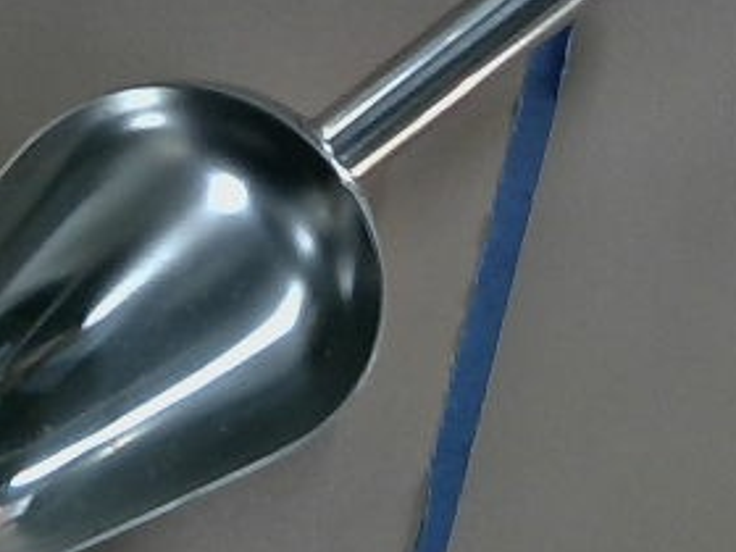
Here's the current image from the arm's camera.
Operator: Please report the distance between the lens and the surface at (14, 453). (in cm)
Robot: 30.6 cm
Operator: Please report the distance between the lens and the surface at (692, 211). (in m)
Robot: 0.332 m
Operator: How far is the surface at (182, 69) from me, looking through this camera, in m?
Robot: 0.315 m
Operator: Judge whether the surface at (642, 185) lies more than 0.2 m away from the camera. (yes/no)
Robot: Yes
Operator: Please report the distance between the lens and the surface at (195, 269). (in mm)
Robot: 292 mm
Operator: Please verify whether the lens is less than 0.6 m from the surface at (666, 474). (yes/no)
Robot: Yes
